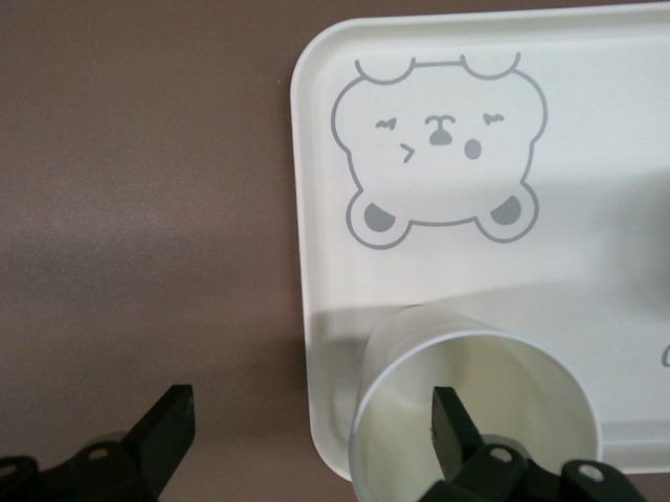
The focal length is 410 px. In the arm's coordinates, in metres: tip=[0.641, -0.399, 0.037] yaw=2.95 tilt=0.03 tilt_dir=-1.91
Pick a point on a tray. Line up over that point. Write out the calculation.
Tray: pixel (314, 314)
Where the gripper would land: (317, 376)
Error right in the image ≈ -0.001 m
Error up in the image ≈ 0.031 m
Image right, in the arm's axes = (cos(yaw), sin(yaw)) = (cos(2.95), sin(2.95)) = (-0.982, 0.190)
Image up, in the arm's axes = (-sin(yaw), cos(yaw)) = (-0.190, -0.982)
Move = error right × image right + error up × image up = -0.001 × (-0.982, 0.190) + 0.031 × (-0.190, -0.982) = (-0.005, -0.031) m
Target = tip + move = (0.641, -0.399) + (-0.005, -0.031) = (0.636, -0.430) m
Distance to move = √((-0.005)² + (-0.031)²) = 0.031 m
Lined up to begin with (within 0.02 m)? 0.031 ≥ 0.02, so no
